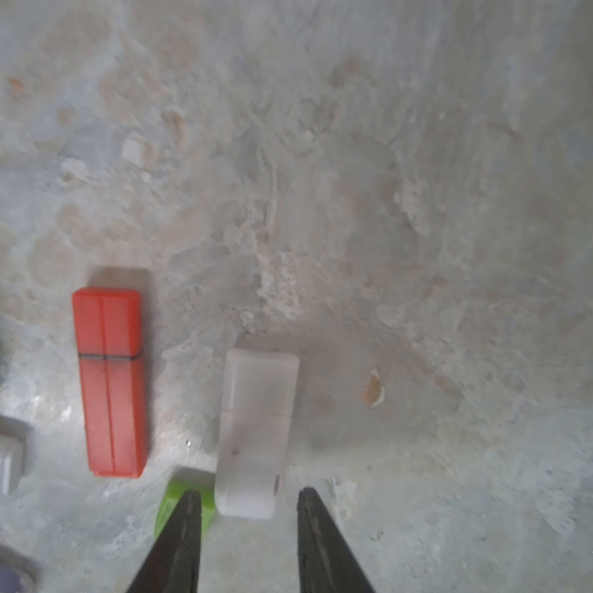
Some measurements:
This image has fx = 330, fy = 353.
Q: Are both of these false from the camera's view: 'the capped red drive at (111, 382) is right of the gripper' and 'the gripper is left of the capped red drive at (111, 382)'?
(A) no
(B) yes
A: (B)
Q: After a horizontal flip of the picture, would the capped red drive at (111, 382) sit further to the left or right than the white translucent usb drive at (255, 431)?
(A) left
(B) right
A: (B)
